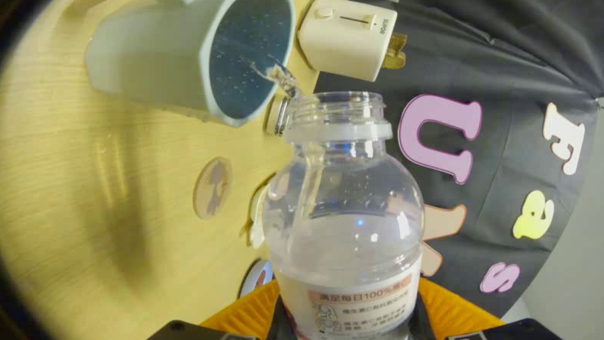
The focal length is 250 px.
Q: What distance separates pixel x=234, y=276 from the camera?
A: I'd say 0.451 m.
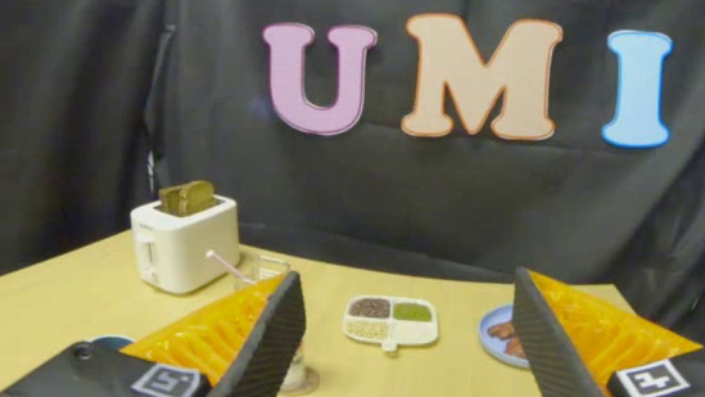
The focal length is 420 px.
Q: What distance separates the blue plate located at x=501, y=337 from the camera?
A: I'd say 0.625 m.
